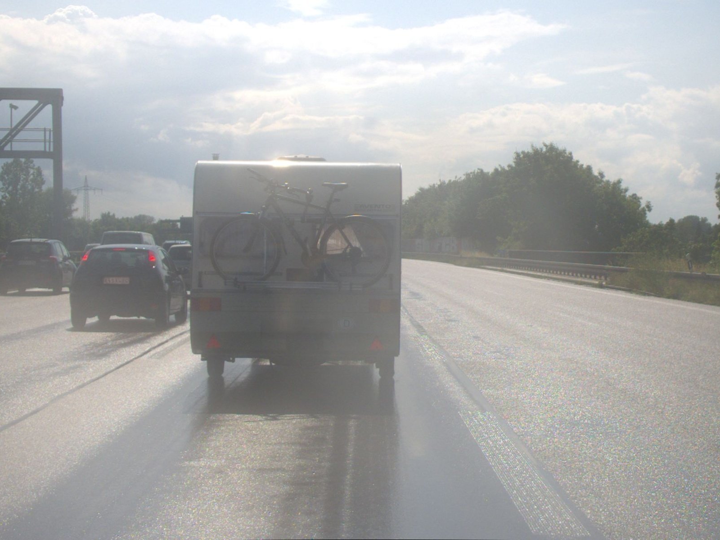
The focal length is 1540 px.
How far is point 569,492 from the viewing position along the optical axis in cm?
937

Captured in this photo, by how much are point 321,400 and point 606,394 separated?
293cm

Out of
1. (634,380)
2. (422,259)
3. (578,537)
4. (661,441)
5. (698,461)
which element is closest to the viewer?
(578,537)

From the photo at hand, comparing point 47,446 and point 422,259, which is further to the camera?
point 422,259

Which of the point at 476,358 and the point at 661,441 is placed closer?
the point at 661,441

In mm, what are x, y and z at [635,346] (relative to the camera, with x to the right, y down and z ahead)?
(4116, 1135, 23033)

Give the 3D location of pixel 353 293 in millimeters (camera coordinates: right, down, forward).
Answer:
(-60, 232, 15205)

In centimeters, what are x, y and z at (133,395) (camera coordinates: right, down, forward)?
(-225, 124, 1535)

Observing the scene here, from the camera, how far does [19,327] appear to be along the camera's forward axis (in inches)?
1035

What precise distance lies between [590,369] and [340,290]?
4.76 m

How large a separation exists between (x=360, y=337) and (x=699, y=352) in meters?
8.14

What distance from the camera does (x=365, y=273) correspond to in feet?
50.5

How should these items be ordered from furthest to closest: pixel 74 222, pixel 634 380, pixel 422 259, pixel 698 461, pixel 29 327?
1. pixel 74 222
2. pixel 29 327
3. pixel 634 380
4. pixel 422 259
5. pixel 698 461

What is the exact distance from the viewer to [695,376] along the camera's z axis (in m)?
17.8

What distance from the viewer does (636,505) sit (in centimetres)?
904

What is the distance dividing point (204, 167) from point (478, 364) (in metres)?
5.30

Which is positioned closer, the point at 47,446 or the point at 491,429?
the point at 47,446

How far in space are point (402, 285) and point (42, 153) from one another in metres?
51.8

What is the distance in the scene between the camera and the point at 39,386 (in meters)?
16.0

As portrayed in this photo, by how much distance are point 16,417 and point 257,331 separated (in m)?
3.02

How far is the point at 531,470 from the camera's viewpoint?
10.4 metres

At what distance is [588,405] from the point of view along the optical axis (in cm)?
1480

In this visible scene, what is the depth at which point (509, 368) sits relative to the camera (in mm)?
18725
